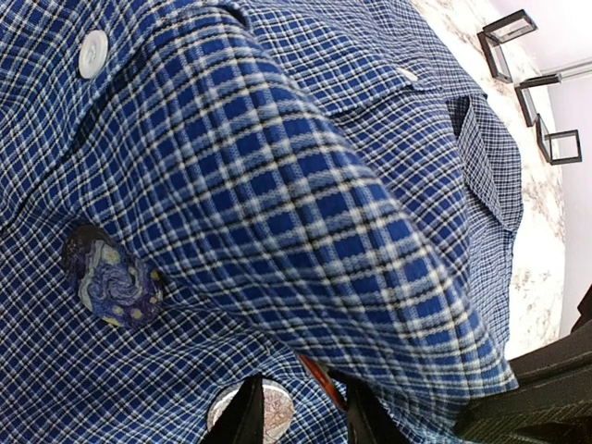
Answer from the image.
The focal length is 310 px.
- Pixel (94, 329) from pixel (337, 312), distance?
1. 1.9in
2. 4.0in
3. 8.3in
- 2.
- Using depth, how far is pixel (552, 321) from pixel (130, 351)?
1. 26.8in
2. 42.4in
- 1.
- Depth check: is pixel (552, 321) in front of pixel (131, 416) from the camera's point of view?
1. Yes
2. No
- 2.
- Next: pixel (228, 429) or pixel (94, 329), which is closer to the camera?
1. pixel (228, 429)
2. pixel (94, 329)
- 1.
